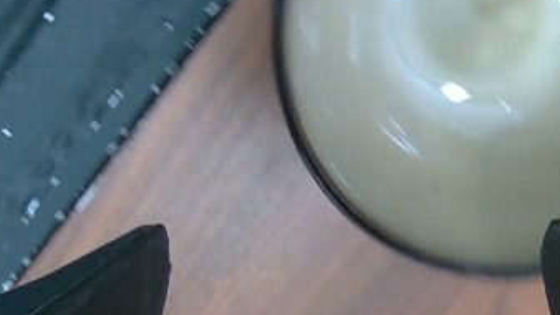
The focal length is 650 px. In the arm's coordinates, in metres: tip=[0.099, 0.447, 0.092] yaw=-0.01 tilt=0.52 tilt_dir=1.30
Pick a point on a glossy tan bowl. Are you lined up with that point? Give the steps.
Glossy tan bowl: pixel (539, 5)
Where the gripper would land: (344, 206)
Gap right in the picture ≈ 0.068 m
Gap up in the picture ≈ 0.041 m
Picture right, in the arm's axes = (cos(yaw), sin(yaw)) = (cos(-0.01), sin(-0.01)) = (1.000, -0.010)
Picture up, in the arm's axes = (-sin(yaw), cos(yaw)) = (0.010, 1.000)
Move = gap right × picture right + gap up × picture up = 0.068 × (1.000, -0.010) + 0.041 × (0.010, 1.000) = (0.068, 0.040) m
Target = tip + move = (0.099, 0.447) + (0.068, 0.040) = (0.167, 0.487) m
Distance to move = √(0.068² + 0.040²) = 0.079 m
Lined up (within 0.02 m)? 0.079 ≥ 0.02, so no
